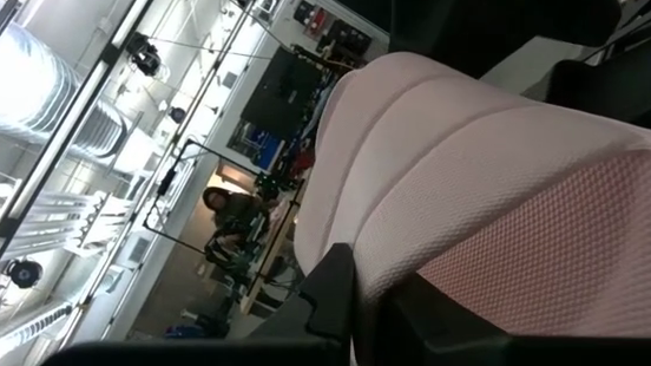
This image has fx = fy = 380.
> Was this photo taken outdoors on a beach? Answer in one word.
No
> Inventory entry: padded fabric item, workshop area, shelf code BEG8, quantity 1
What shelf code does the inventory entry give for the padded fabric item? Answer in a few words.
Shelf code BEG8
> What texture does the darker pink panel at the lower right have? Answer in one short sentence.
It has a fine, repeating mesh-like texture.
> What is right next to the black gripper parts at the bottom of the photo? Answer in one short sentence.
A large padded fabric item is right next to them.
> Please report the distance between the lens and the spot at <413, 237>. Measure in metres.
About 0.08 meters.
